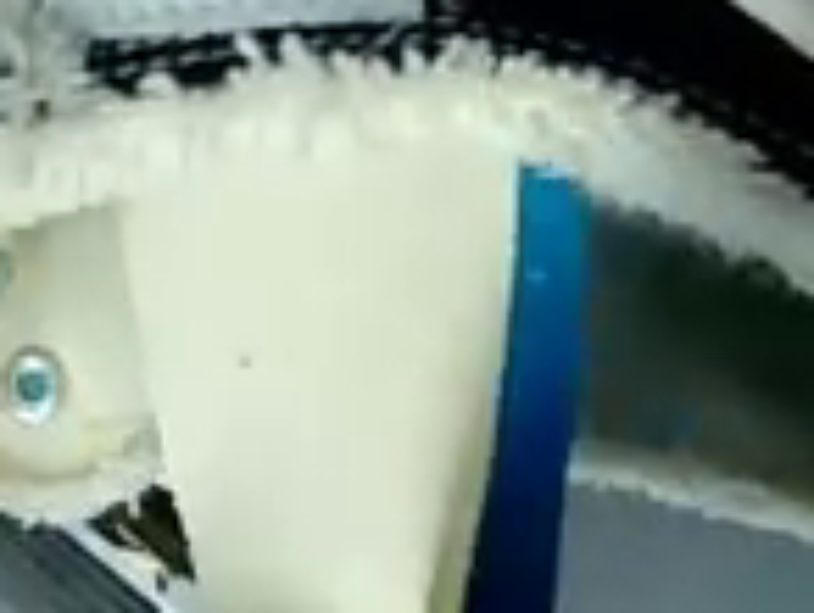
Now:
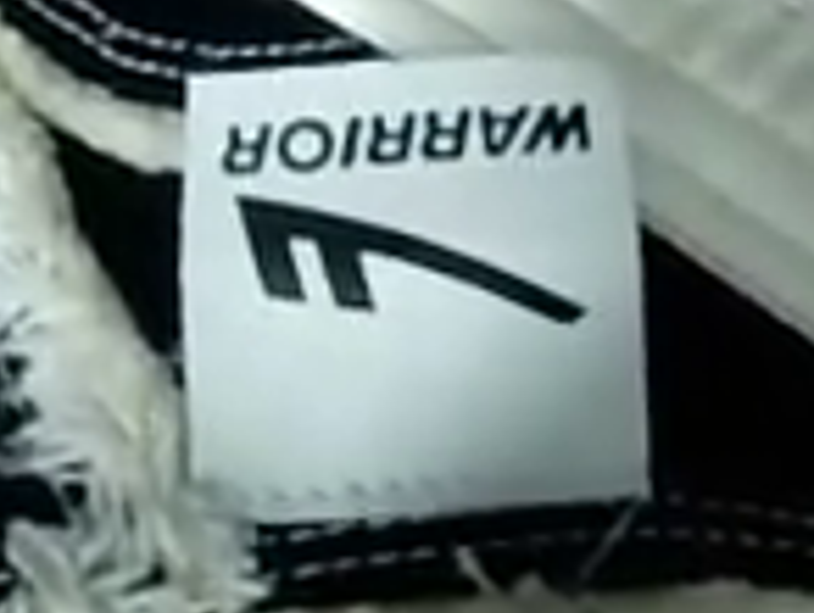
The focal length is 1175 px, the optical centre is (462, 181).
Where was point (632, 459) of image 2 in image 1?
out of view
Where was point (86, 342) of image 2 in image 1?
out of view
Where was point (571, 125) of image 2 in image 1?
out of view
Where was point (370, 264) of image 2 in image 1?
out of view
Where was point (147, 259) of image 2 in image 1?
out of view
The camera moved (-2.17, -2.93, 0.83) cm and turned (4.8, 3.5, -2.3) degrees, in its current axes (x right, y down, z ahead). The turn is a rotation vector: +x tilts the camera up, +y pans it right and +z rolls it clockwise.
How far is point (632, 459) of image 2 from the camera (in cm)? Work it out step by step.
Same point in image 1: out of view, so can't triangulate
Depth by eye ~ 8.8 cm
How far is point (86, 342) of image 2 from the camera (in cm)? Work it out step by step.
Same point in image 1: out of view, so can't triangulate
Depth by eye ~ 9.5 cm
